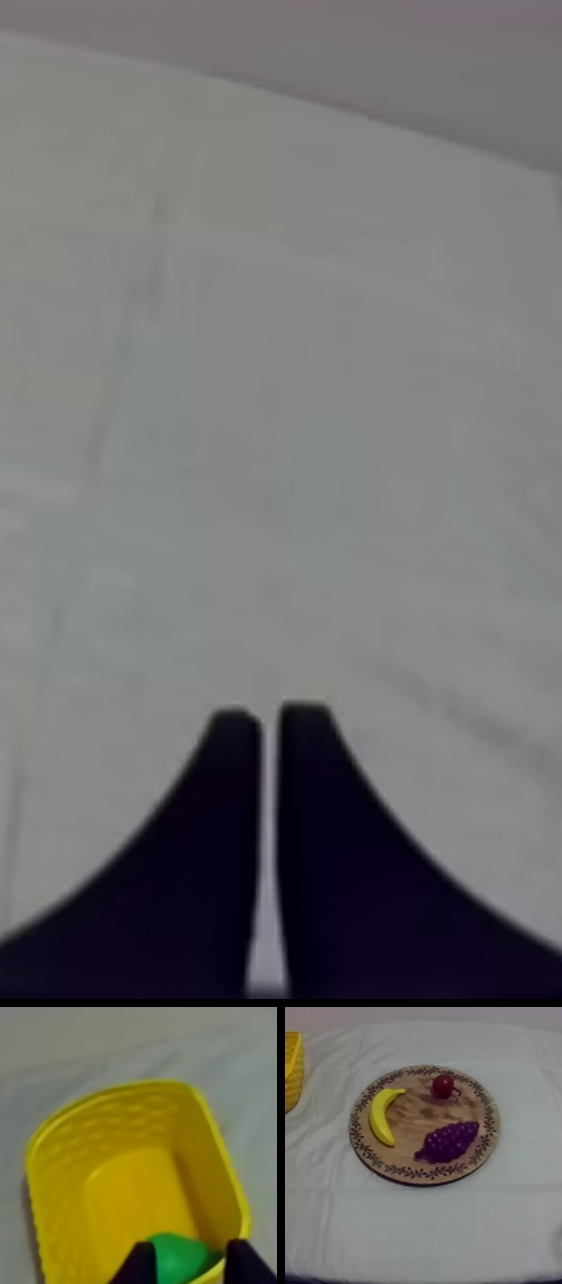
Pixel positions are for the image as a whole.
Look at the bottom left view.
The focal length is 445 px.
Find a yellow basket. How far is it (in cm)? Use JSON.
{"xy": [59, 1210], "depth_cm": 47.3}
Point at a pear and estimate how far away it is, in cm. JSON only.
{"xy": [183, 1269], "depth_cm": 40.9}
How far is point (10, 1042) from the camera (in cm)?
60.5
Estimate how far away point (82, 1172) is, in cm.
53.4
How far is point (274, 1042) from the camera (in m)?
0.625
